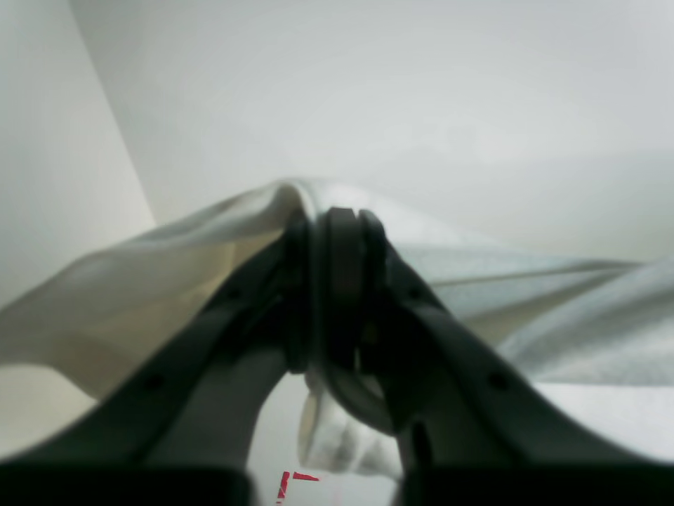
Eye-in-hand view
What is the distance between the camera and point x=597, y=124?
Looks like 16 inches.
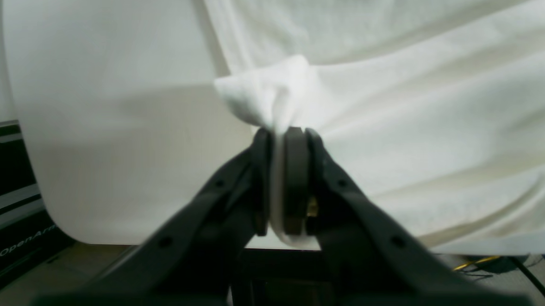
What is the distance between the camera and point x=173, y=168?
Looks like 9 inches.
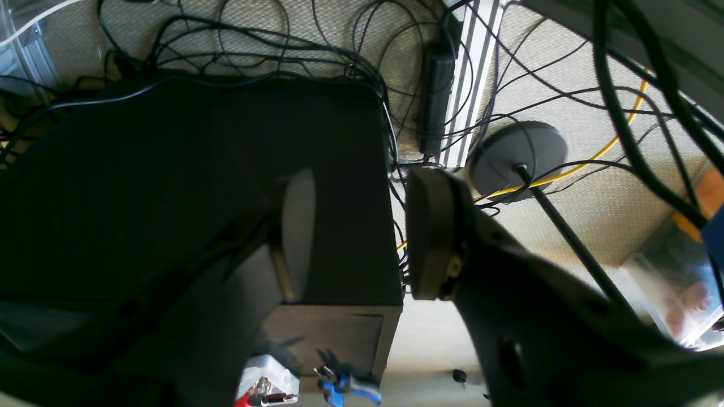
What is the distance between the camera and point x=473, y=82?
Looks like 23 inches.
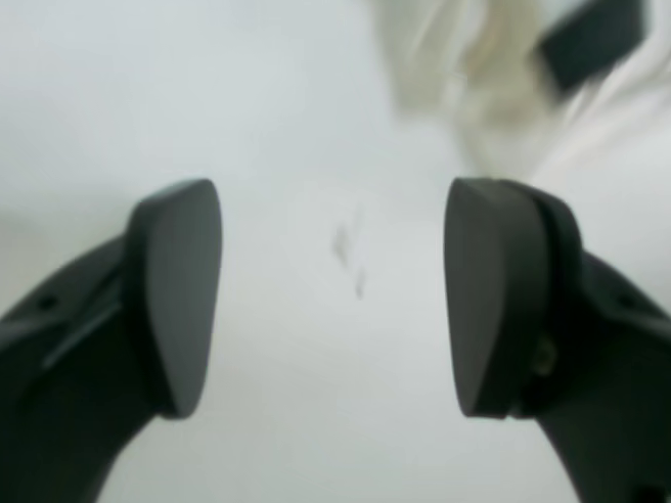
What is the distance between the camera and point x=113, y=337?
Looks like 3 inches.
